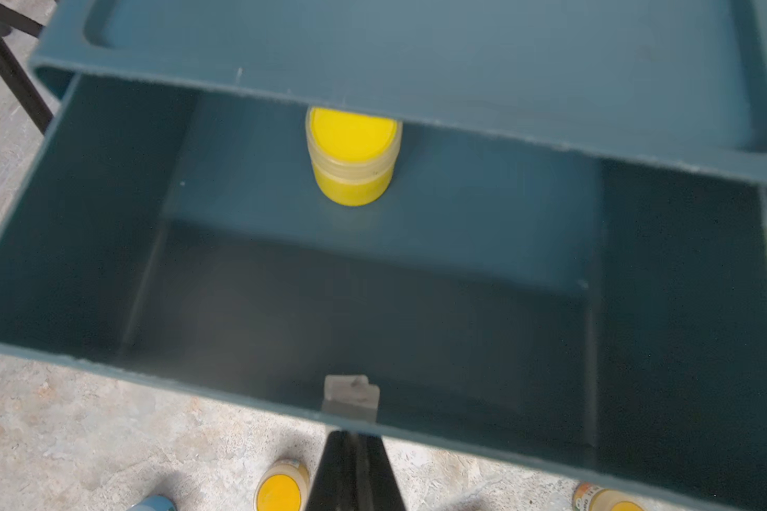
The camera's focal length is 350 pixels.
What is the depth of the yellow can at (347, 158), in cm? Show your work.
Real size ~ 3.1 cm
Edge pixels: (309, 152), (393, 166)
Apparent size = sqrt((393 - 309)**2 + (166 - 152)**2) = 85 px
Depth = focal length * real size / apparent size = 350 * 3.1 / 85 = 12.8 cm
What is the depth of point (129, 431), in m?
0.268
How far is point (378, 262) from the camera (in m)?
0.148
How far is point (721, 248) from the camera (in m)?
0.099
